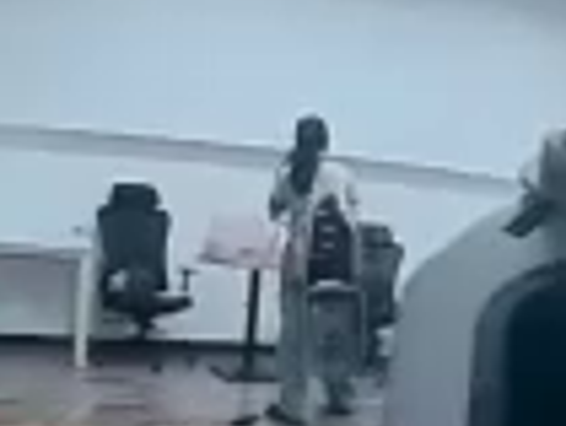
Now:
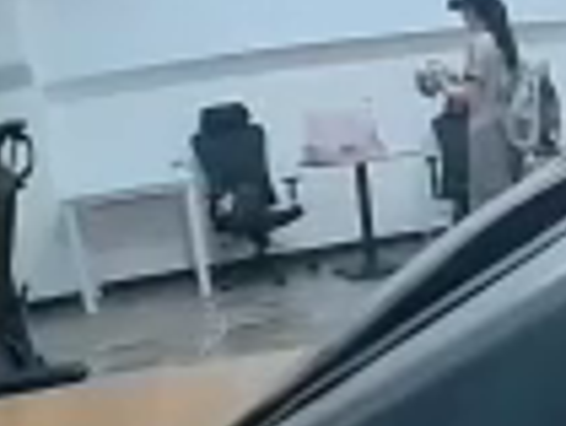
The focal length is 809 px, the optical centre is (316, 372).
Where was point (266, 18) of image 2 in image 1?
[193, 111]
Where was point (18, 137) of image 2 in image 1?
out of view
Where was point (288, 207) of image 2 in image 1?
[177, 297]
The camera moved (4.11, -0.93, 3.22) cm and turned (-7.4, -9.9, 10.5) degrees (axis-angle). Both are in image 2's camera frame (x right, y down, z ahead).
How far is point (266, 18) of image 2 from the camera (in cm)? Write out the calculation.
Same point in image 1: (193, 111)
Lens distortion: too large to triangulate
Depth: about 487.3 cm
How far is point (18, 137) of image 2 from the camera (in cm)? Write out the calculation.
Same point in image 1: out of view, so can't triangulate
Depth: about 224.3 cm
